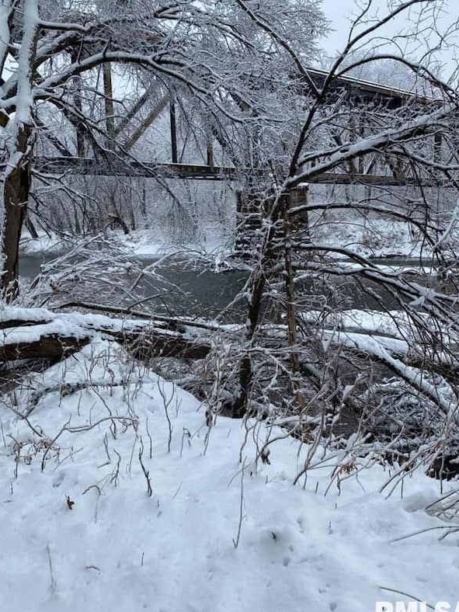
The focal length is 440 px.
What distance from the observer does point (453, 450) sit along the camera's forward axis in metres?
4.25

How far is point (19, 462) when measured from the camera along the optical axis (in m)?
2.41

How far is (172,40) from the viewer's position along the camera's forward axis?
6.08 metres

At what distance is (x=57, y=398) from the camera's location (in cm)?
359

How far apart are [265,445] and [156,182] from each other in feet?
21.7

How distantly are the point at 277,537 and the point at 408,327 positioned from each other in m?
2.95

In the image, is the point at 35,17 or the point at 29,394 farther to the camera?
the point at 35,17

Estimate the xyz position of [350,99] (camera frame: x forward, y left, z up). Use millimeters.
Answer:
(4561, -1269, 2159)

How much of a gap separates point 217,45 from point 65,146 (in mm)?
3550

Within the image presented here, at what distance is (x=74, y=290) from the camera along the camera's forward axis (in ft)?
22.0

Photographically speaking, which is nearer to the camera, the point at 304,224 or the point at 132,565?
the point at 132,565

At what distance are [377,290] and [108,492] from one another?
10.4m

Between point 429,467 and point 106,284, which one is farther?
point 106,284

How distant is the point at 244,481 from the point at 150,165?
6949mm

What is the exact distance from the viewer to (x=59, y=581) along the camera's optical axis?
5.15 feet

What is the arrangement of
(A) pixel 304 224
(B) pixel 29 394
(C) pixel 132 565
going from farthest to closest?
(A) pixel 304 224
(B) pixel 29 394
(C) pixel 132 565

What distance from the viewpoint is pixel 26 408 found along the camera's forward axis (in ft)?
11.6

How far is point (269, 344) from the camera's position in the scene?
17.0ft

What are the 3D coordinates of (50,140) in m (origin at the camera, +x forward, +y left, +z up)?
(7.77, 3.19, 2.93)

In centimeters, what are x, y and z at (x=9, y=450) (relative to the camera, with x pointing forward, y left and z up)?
(265, 133, -87)

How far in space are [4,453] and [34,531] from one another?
36.4 inches

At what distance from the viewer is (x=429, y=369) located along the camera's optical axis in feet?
13.0

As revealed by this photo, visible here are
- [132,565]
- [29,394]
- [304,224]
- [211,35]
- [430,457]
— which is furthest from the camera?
[211,35]
